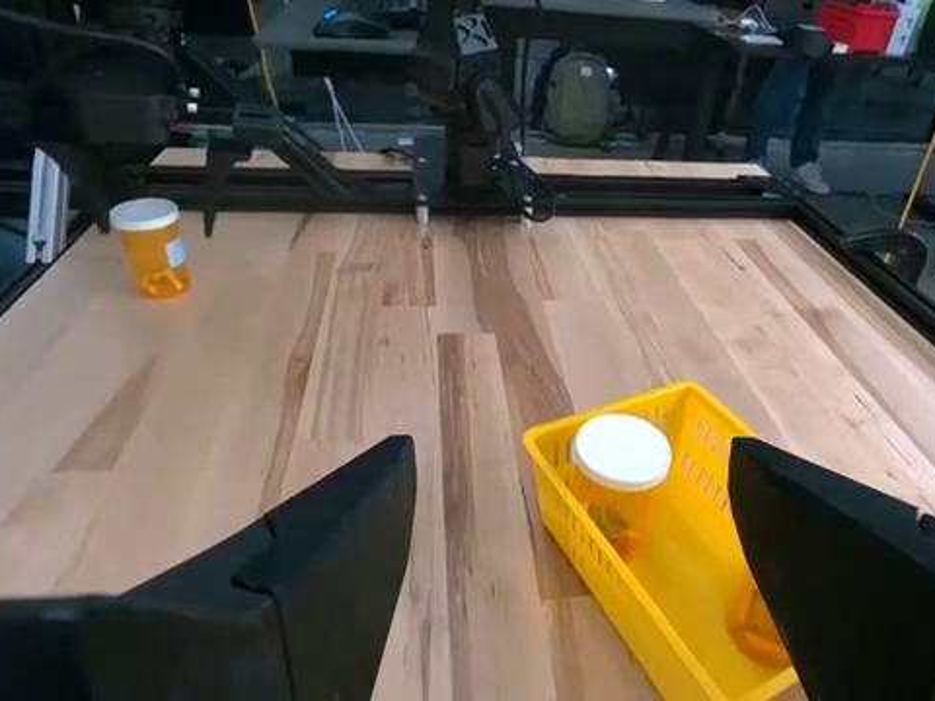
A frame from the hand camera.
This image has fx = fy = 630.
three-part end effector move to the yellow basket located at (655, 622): Right 0.040m, down 0.125m, forward 0.094m.
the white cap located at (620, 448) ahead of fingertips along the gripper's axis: 0.162m.
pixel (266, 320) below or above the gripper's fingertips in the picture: Above.
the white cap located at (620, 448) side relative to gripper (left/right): Right.
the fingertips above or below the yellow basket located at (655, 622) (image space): Above.
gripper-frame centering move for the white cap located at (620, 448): Right 0.035m, down 0.088m.
